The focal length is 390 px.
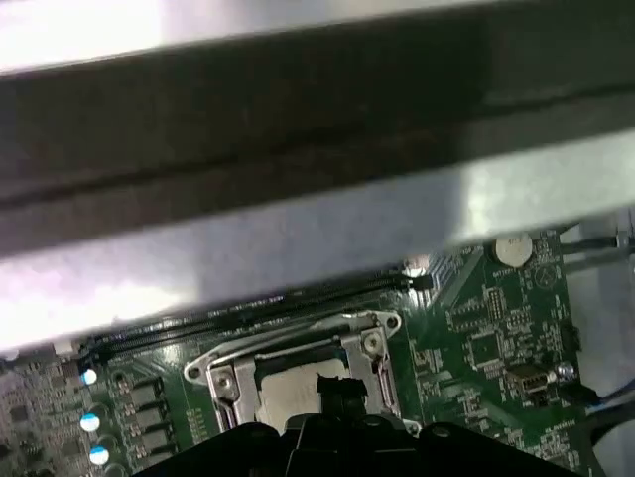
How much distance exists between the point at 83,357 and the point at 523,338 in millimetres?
208

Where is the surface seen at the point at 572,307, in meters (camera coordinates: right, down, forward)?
(0.147, 0.036, 0.223)

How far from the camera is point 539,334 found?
0.673 ft

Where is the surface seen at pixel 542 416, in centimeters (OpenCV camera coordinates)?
(12.1, 9.2, 20.8)

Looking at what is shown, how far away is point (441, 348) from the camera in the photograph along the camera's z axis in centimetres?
19.7

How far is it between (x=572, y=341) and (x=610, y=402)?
0.103 feet

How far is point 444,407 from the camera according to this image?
0.654 ft

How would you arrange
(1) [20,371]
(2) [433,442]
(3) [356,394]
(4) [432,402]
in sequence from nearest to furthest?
(2) [433,442], (3) [356,394], (1) [20,371], (4) [432,402]

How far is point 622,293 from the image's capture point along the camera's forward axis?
22.6cm

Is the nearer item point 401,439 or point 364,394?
point 401,439

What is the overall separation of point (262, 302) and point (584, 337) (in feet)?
0.613

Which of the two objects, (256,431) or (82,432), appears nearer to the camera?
(256,431)

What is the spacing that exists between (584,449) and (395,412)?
0.372 feet

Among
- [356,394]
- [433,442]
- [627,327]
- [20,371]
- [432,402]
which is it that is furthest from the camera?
[627,327]

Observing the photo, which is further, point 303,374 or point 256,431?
point 303,374

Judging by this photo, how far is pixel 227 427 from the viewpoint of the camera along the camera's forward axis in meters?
0.180

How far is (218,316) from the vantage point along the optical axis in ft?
0.586

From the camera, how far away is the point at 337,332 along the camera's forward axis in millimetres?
186

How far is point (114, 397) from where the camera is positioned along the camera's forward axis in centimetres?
17.5

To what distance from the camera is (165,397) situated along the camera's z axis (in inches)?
7.03

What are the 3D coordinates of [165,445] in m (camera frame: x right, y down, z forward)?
(-0.068, 0.090, 0.175)

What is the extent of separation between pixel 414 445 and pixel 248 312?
0.101m

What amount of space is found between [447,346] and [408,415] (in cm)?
4.0
